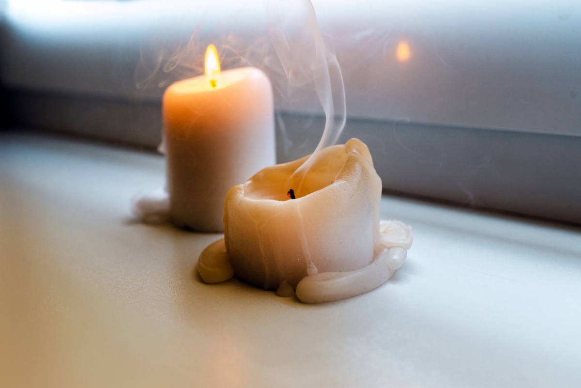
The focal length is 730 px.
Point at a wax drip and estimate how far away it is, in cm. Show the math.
Location: (305, 245)
Edge pixels: (297, 202), (312, 274)
Apparent size = sqrt((312 - 297)^2 + (274 - 202)^2) = 74 px
Actual size: about 3.0 cm
Depth = focal length * actual size / apparent size = 730 * 3.0 / 74 = 29.6 cm
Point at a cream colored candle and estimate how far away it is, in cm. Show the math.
Location: (310, 229)
Edge pixels: (201, 254), (409, 227)
Apparent size = sqrt((409 - 201)^2 + (254 - 227)^2) = 210 px
Actual size: about 8.6 cm
Depth = focal length * actual size / apparent size = 730 * 8.6 / 210 = 29.9 cm
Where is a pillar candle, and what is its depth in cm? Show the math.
Location: (215, 140)
Edge pixels: (189, 227), (236, 69)
Apparent size = sqrt((236 - 189)^2 + (227 - 69)^2) = 165 px
Actual size: about 8.4 cm
Depth = focal length * actual size / apparent size = 730 * 8.4 / 165 = 37.2 cm
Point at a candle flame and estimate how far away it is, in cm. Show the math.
Location: (212, 66)
Edge pixels: (211, 44), (213, 88)
Apparent size = sqrt((213 - 211)^2 + (88 - 44)^2) = 44 px
Actual size: about 2.2 cm
Depth = focal length * actual size / apparent size = 730 * 2.2 / 44 = 36.5 cm
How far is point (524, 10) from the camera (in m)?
0.350
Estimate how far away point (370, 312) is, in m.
0.283
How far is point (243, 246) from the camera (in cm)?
30.4
